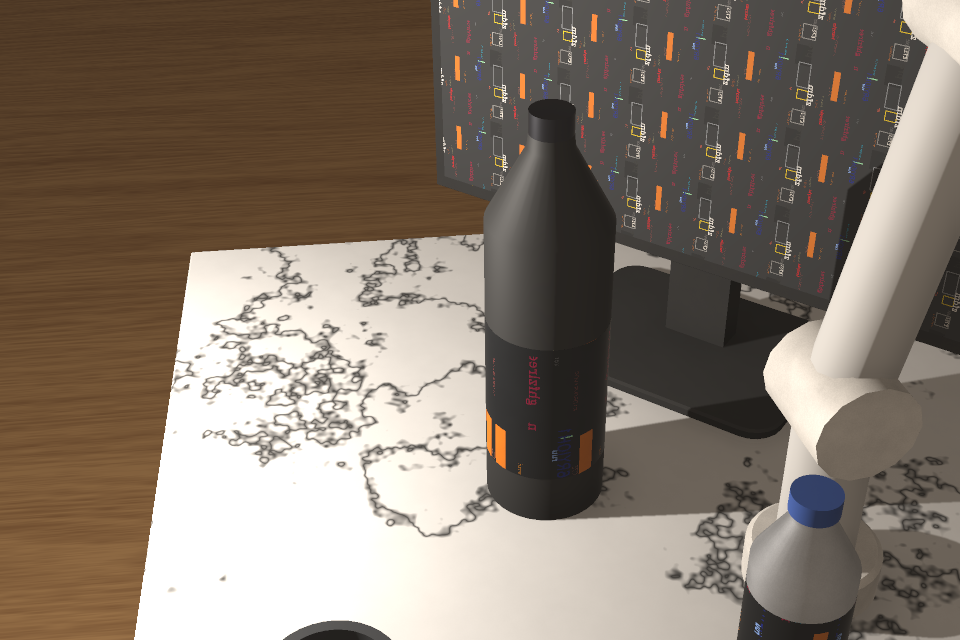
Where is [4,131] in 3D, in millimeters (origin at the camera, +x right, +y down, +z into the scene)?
(-1017, -403, 2839)

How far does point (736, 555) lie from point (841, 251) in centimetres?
24.6

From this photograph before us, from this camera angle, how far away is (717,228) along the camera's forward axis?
106.4 centimetres

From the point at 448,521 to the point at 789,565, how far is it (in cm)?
30.4

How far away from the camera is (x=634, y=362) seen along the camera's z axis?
1.117 m

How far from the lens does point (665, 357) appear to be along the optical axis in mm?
1122

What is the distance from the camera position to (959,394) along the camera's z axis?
109.2cm

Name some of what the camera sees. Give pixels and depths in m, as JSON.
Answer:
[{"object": "monitor", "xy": [697, 163], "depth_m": 1.044}]

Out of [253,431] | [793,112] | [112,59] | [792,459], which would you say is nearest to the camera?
[792,459]

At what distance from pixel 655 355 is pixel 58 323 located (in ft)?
4.648

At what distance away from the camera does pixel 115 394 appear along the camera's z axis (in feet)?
6.846

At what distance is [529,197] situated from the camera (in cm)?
84.3

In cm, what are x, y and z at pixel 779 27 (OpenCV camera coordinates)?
(21.4, -20.9, 94.7)

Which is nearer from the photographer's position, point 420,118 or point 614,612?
point 614,612

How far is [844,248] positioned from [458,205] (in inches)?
62.68

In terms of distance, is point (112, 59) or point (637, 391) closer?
point (637, 391)

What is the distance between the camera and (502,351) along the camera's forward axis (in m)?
0.905

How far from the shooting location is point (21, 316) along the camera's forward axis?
2267 millimetres
